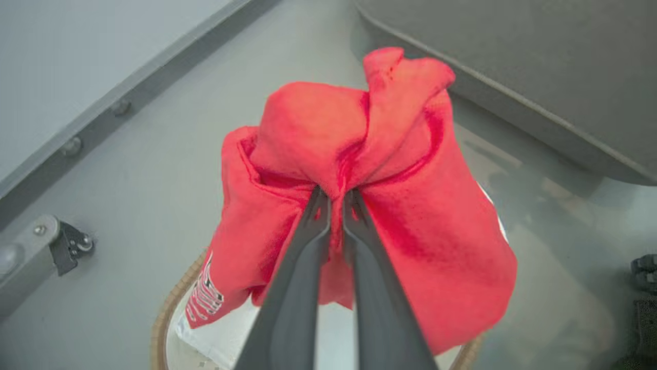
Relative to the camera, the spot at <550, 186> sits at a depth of 40.4 cm.
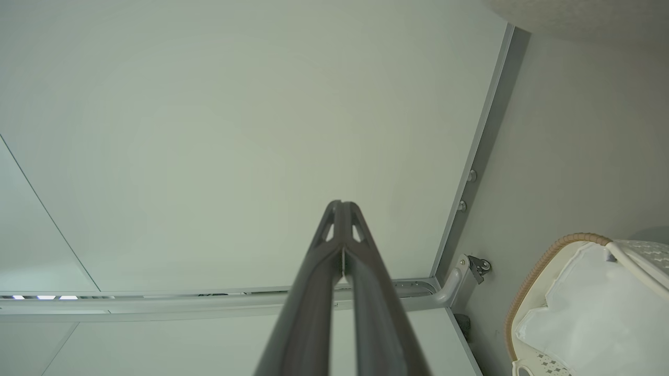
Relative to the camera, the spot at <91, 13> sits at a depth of 45.4 cm.
